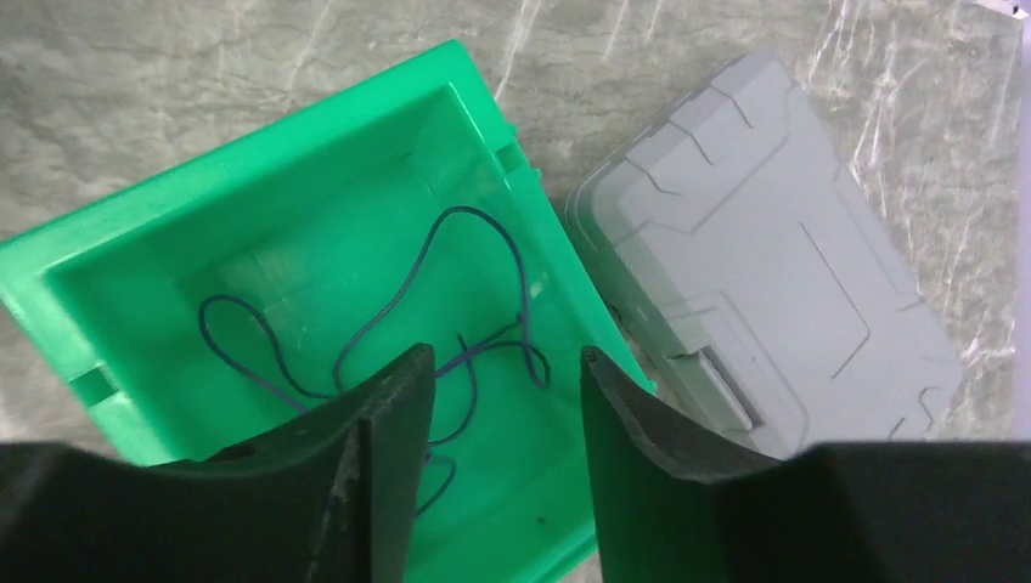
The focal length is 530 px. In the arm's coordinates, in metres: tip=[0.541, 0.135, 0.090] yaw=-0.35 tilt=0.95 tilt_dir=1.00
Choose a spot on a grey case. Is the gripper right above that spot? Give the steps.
Grey case: pixel (749, 270)
Going straight down, the gripper lands at: (461, 341)
Error right in the image ≈ 0.109 m
Error up in the image ≈ 0.029 m
Image right, in the arm's axes = (cos(yaw), sin(yaw)) = (cos(-0.35), sin(-0.35)) = (0.939, -0.343)
Image up, in the arm's axes = (-sin(yaw), cos(yaw)) = (0.343, 0.939)
Move = error right * image right + error up * image up = 0.109 * (0.939, -0.343) + 0.029 * (0.343, 0.939) = (0.112, -0.010) m
Target = tip + move = (0.541, 0.135) + (0.112, -0.010) = (0.653, 0.125) m
Distance to move = sqrt(0.112^2 + (-0.010)^2) = 0.112 m
Lined up (within 0.02 m)? 0.112 >= 0.02, so no
